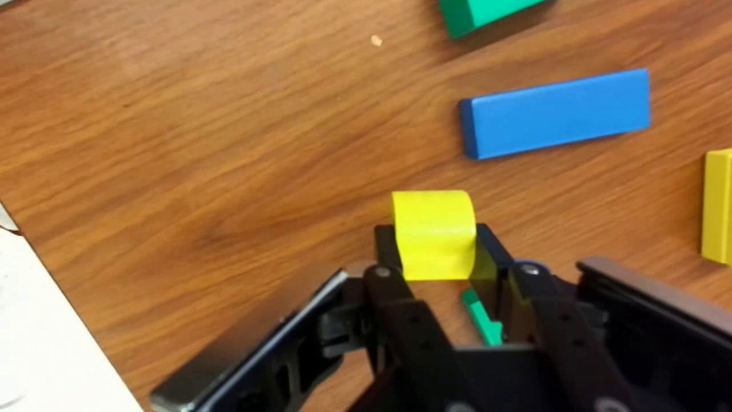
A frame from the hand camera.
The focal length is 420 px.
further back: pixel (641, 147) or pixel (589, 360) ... Pixel (641, 147).
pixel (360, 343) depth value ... 12.3 centimeters.
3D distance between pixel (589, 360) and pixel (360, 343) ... 6.2 centimeters.
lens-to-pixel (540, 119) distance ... 20.0 centimeters.
